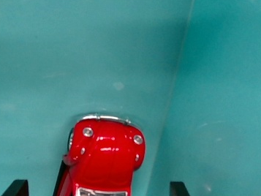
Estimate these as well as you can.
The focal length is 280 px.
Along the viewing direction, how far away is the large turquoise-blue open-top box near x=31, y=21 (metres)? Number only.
0.143
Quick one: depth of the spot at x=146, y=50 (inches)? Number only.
6.6
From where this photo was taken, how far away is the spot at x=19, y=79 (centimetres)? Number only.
15.5
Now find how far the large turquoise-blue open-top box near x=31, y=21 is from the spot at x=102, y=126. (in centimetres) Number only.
7.3
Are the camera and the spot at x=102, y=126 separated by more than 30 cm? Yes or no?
no
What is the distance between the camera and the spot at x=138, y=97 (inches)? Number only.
7.2
